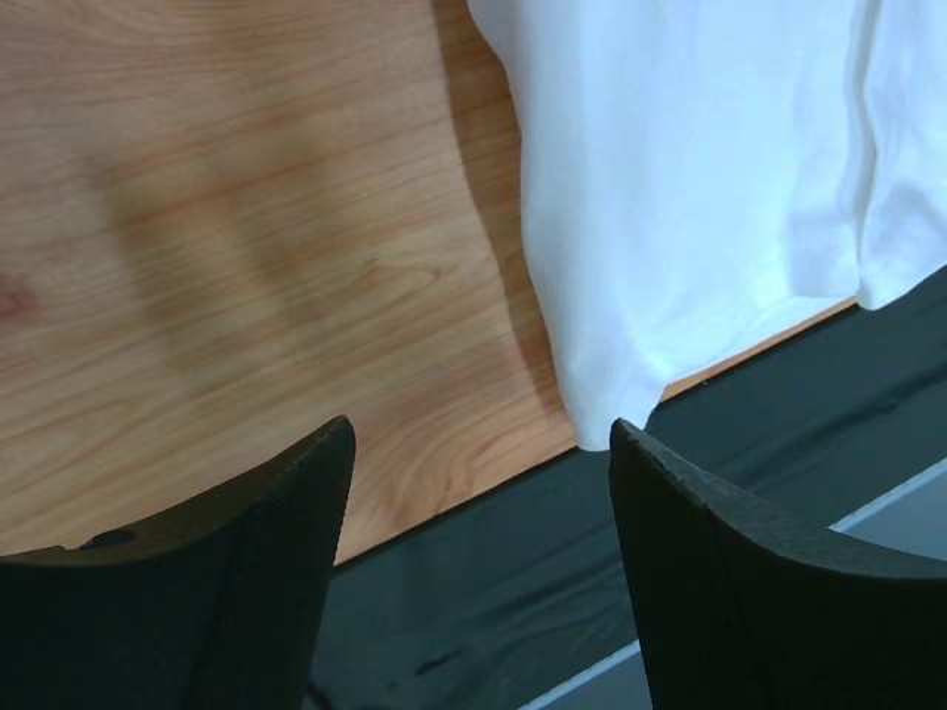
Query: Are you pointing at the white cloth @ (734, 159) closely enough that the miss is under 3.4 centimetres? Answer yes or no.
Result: no
